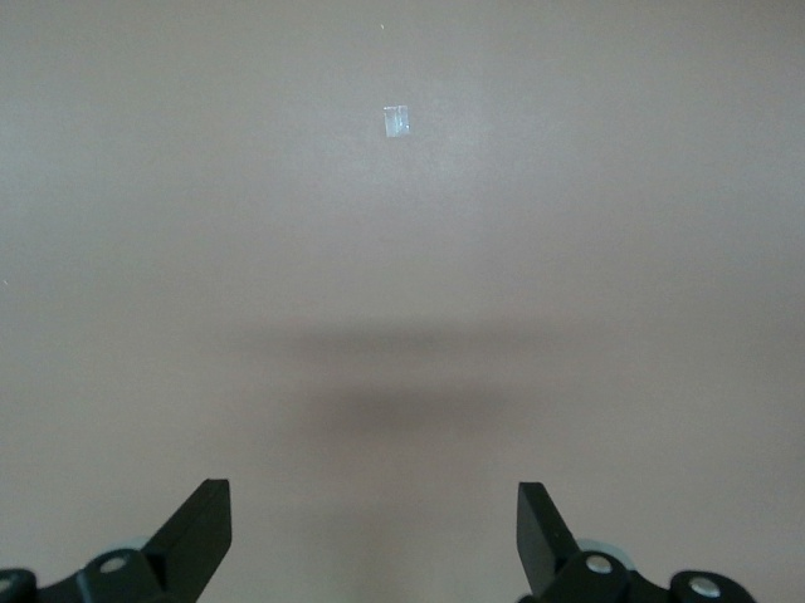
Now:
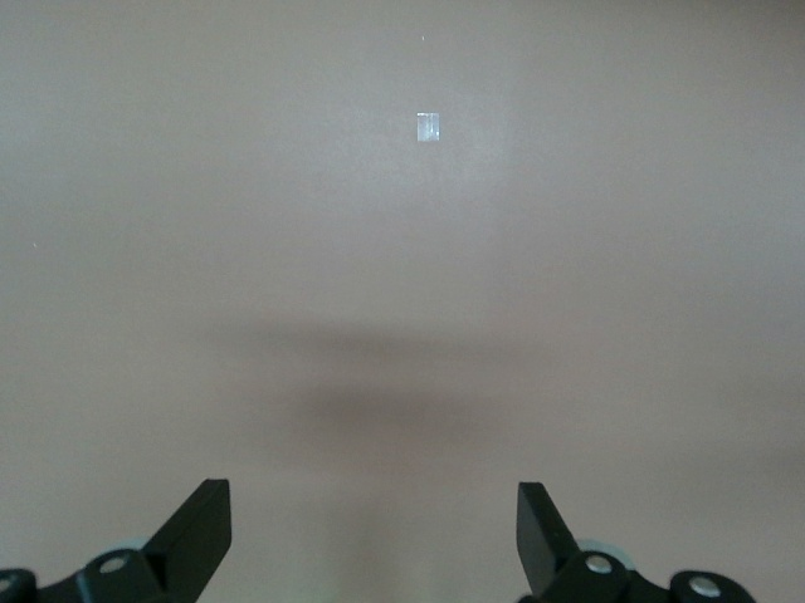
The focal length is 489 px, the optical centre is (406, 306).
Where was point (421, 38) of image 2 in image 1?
[381, 27]
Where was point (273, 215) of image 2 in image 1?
[244, 229]
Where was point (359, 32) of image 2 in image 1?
[314, 27]
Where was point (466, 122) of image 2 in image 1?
[436, 111]
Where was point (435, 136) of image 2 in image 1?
[405, 130]
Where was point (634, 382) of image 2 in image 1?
[644, 374]
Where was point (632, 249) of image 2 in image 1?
[629, 231]
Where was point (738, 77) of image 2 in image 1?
[731, 32]
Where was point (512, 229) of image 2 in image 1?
[497, 221]
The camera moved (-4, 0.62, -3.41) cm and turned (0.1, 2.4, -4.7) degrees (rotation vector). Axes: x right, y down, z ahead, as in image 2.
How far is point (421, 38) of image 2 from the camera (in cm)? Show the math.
In image 1: (381, 27)
Lens distortion: small
Without the rotation = (381, 27) rotated by (-0.1, -2.4, 4.7) degrees = (383, 26)
Disparity in x = 383 - 421 = -38 px
Pixels from centre = 383 - 406 = -23 px
Depth = (focal length * move right - pixels from centre * move ahead) / disparity = (489 * (-4) - (-23) * (-3.41)) / (-38) = (-1956 - 78.43) / (-38) = -2034.43 / (-38) = 53.5 cm
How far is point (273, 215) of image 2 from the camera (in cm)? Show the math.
In image 1: (244, 229)
Lens distortion: small
Without the rotation = (244, 229) rotated by (-0.1, -2.4, 4.7) degrees = (228, 215)
Disparity in x = 228 - 273 = -45 px
Pixels from centre = 228 - 406 = -178 px
Depth = (focal length * move right - pixels from centre * move ahead) / disparity = (489 * (-4) - (-178) * (-3.41)) / (-45) = (-1956 - 606.98) / (-45) = -2562.98 / (-45) = 57.0 cm
